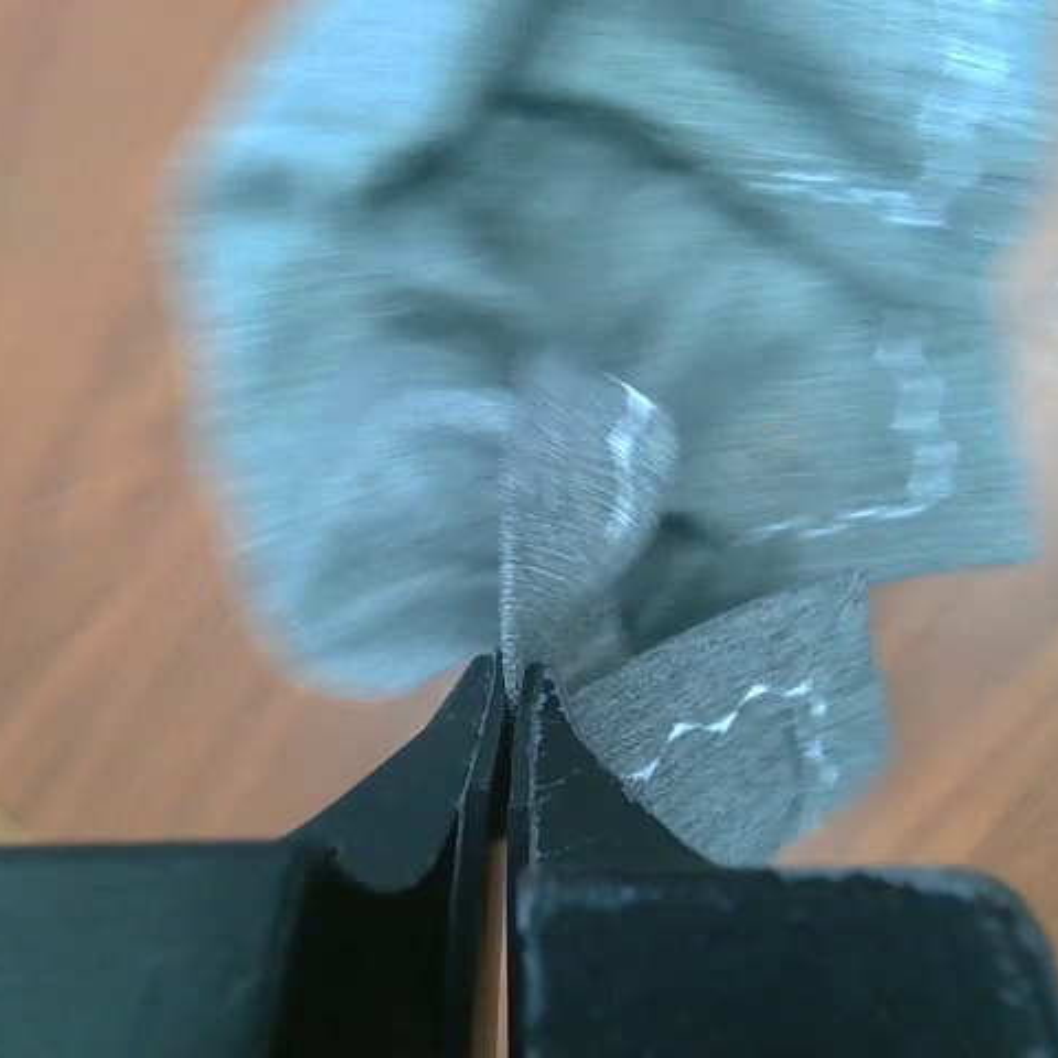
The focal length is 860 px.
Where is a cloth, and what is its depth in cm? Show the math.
Location: (510, 247)
Edge pixels: (199, 427), (1008, 427)
Span in pixels = 1008 - 199 = 809 px
True span: about 23.8 cm
Distance = focal length * true span / span in pixels = 860 * 23.8 / 809 = 25.3 cm
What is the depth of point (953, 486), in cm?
23.1
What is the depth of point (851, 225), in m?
0.225
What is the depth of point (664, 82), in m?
0.224
